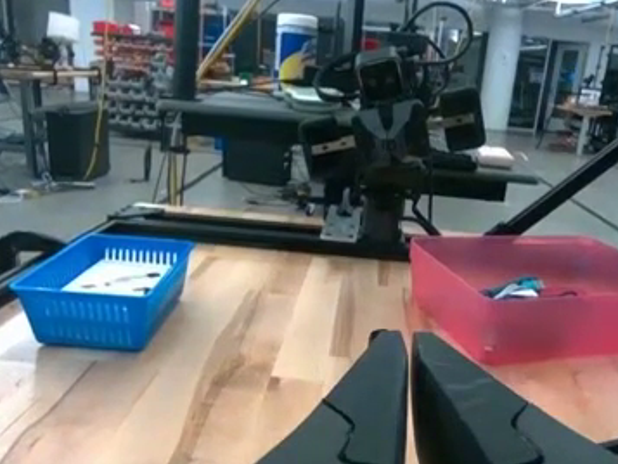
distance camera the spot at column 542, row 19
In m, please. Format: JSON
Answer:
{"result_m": 3.985}
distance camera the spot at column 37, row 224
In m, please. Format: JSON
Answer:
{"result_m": 2.883}
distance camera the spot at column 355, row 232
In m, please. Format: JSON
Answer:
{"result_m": 0.898}
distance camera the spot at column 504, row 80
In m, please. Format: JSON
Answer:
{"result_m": 3.896}
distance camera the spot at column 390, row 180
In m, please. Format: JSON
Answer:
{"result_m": 0.755}
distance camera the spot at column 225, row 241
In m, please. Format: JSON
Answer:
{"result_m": 0.894}
